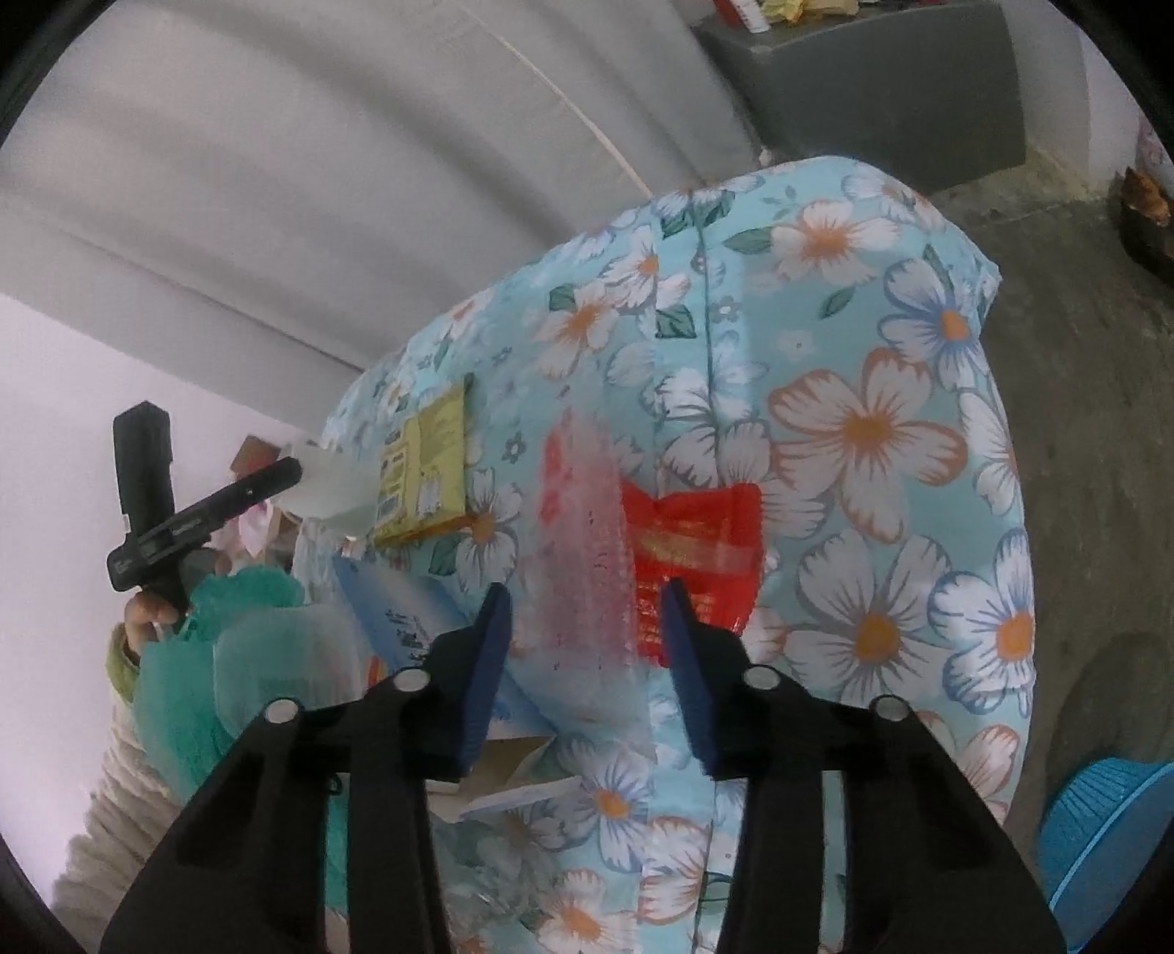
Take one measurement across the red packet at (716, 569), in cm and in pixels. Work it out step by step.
True size ≈ 4.3 cm
Edges: (634, 573), (763, 568)
Size in pixels = √((763 - 634)² + (573 - 568)²) = 129 px
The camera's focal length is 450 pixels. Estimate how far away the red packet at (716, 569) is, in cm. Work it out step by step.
Distance = focal length · true size / size in pixels = 450 · 4.3 / 129 = 15.0 cm
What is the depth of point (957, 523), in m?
0.12
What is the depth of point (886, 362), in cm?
14.4
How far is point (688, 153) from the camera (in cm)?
72.6
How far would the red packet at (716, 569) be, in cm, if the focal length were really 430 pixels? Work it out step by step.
Distance = focal length · true size / size in pixels = 430 · 4.3 / 129 = 14.3 cm
